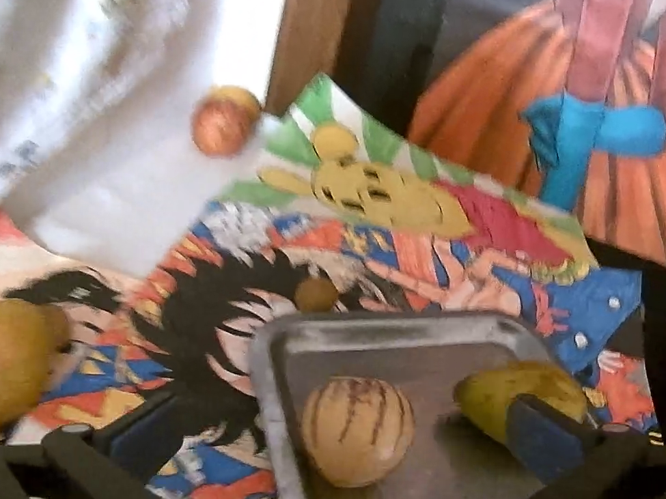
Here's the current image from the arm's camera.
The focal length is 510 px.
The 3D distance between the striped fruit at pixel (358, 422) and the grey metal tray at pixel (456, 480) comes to eight centimetres.
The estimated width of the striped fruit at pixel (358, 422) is five centimetres.
